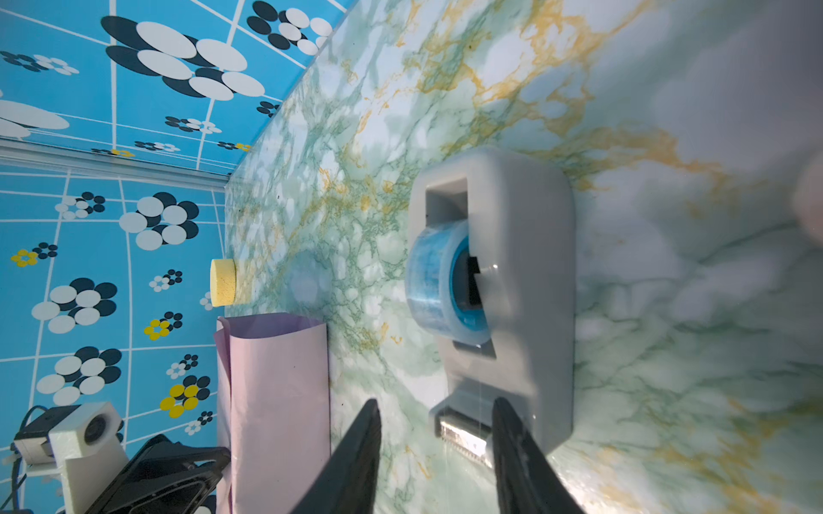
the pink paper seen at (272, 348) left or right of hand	left
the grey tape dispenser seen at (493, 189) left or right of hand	right
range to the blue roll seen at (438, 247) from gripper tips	5 centimetres
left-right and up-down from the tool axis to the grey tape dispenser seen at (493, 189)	right: 2 centimetres / up: 6 centimetres
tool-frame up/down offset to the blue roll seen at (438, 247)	up: 4 centimetres
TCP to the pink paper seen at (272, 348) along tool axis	12 centimetres
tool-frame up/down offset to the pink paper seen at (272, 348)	down: 9 centimetres
